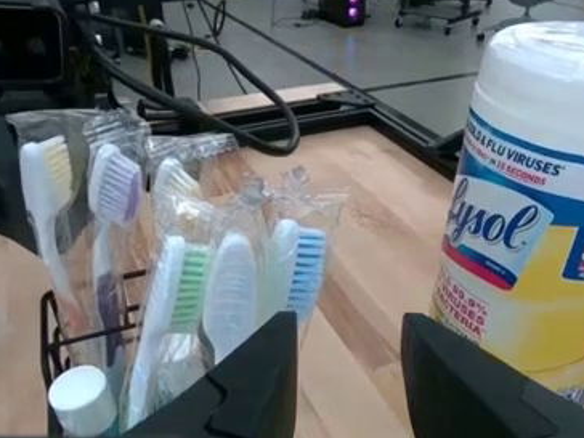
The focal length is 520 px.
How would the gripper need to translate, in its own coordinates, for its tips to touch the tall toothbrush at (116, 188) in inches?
3.1 to the left, then 0.3 up, then 3.5 forward
